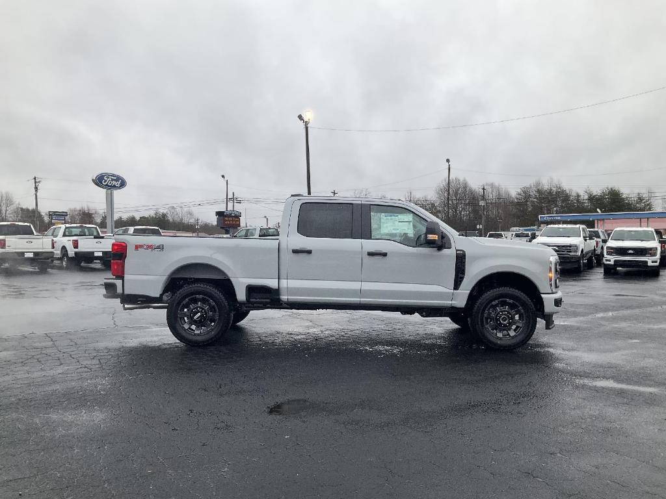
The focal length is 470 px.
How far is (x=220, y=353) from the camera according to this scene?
6.46 metres

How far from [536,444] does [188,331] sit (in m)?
4.81

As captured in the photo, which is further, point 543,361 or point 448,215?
point 448,215

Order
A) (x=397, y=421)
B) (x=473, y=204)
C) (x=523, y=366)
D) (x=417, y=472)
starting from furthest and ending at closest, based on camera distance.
(x=473, y=204)
(x=523, y=366)
(x=397, y=421)
(x=417, y=472)

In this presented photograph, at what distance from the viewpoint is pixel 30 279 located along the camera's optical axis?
16859mm

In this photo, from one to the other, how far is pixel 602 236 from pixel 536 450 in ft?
99.1

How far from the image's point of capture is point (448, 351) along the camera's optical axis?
21.6ft

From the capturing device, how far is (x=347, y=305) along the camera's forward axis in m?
6.68

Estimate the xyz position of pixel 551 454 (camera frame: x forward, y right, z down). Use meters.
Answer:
(3.49, 1.63, 1.53)

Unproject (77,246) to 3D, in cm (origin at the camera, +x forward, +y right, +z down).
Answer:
(2030, -1104, -13)

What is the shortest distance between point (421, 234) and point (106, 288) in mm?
4581

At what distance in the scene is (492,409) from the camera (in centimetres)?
438

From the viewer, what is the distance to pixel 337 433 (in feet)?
12.6

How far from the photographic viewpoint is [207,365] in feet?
19.2

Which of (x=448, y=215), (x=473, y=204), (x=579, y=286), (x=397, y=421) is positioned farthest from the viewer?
(x=473, y=204)

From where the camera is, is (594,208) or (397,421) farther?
(594,208)

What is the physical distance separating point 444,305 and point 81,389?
15.0ft

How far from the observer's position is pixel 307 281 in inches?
261

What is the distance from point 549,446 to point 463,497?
3.69 feet

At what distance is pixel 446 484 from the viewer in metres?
3.07

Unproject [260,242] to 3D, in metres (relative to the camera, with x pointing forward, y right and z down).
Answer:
(6.72, -1.04, -0.10)

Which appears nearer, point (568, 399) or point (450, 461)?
point (450, 461)

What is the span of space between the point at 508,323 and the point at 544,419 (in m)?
2.59
